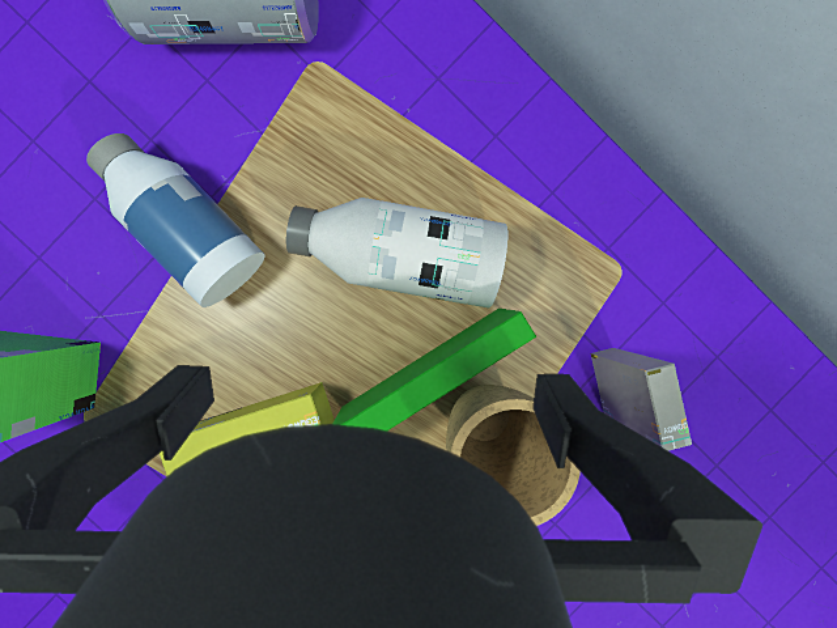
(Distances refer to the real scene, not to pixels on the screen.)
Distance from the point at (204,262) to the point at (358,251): 90 mm
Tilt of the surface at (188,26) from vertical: 12°
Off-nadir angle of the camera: 3°
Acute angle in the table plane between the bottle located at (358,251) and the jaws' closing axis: 9°
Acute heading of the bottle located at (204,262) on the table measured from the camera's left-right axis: 47°
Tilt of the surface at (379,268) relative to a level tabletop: 36°
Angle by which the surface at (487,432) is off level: 1°
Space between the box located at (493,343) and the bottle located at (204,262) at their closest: 107 mm
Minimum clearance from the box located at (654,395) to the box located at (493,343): 58 mm
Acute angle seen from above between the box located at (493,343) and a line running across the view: 32°
